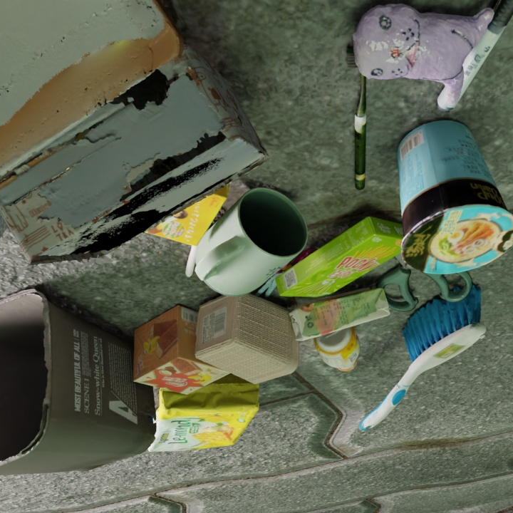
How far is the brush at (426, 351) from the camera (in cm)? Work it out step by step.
Edges: (359, 428), (482, 324)
Physical size parallel to the image plane ≈ 24.7 cm
Size in pixels = √((482 - 359)² + (428 - 324)²) = 161 px
Focal length ≈ 650 px
Depth = focal length × physical size / size in pixels = 650 × 24.7 / 161 = 99.7 cm
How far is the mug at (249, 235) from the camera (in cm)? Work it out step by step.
Edges: (207, 286), (292, 202)
Physical size parallel to the image plane ≈ 12.4 cm
Size in pixels = √((292 - 207)² + (286 - 202)²) = 120 px
Depth = focal length × physical size / size in pixels = 650 × 12.4 / 120 = 67.2 cm
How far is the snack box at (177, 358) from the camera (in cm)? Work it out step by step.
Edges: (135, 329), (228, 373)
Physical size parallel to the image plane ≈ 14.0 cm
Size in pixels = √((228 - 135)² + (373 - 329)²) = 103 px
Depth = focal length × physical size / size in pixels = 650 × 14.0 / 103 = 88.3 cm
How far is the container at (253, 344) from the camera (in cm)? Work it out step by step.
Edges: (195, 342), (299, 342)
Physical size parallel to the image plane ≈ 13.6 cm
Size in pixels = 299 - 195 = 104 px
Depth = focal length × physical size / size in pixels = 650 × 13.6 / 104 = 85.0 cm
